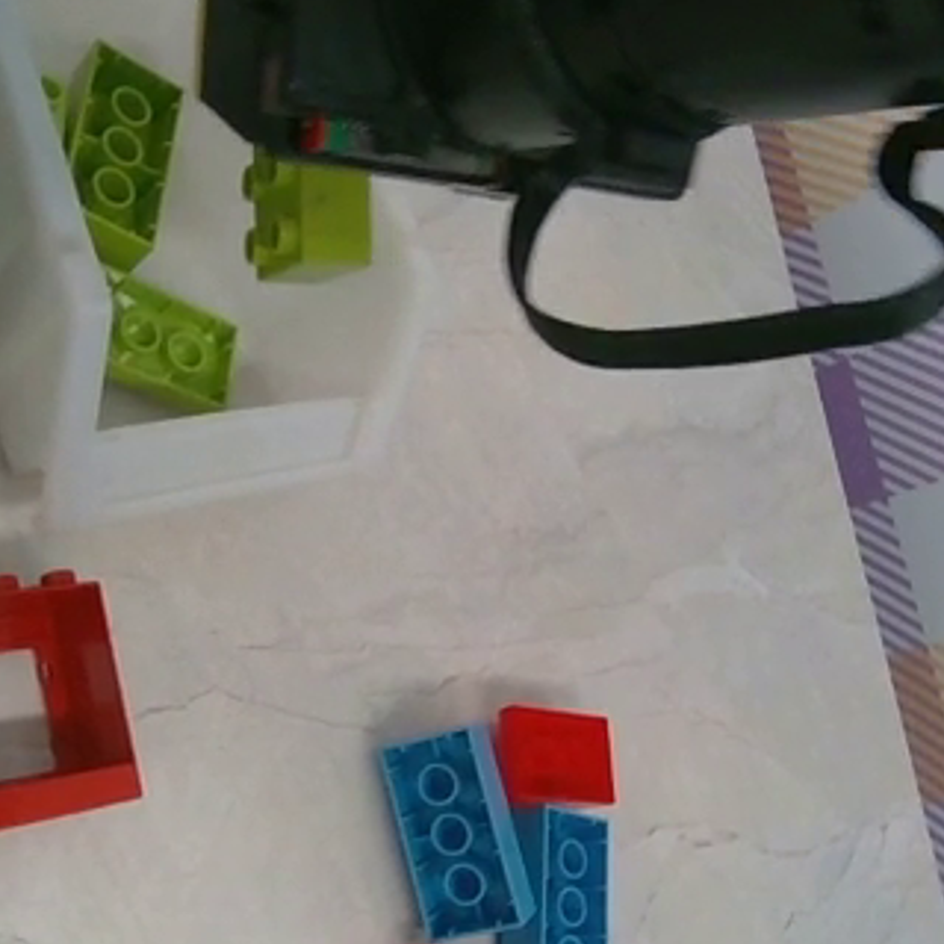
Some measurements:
From this view, does the blue brick near x=443, y=780 appear narrower than 6.7cm?
a) Yes
b) No

a)

In the image, should the blue brick near x=443, y=780 move up or down to reach the green lego near x=311, y=234?
a) up
b) down

a)

